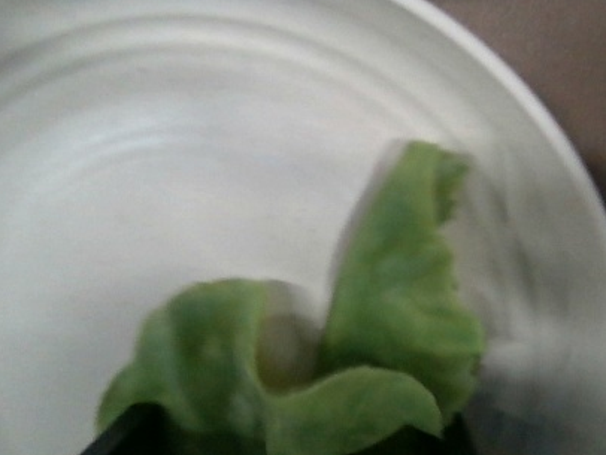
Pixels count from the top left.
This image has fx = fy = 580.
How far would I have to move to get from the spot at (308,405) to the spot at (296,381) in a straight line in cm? 2.1
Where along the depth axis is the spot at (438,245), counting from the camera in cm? 12.0
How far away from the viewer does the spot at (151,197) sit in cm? 13.6
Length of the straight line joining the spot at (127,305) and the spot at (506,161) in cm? 9.5
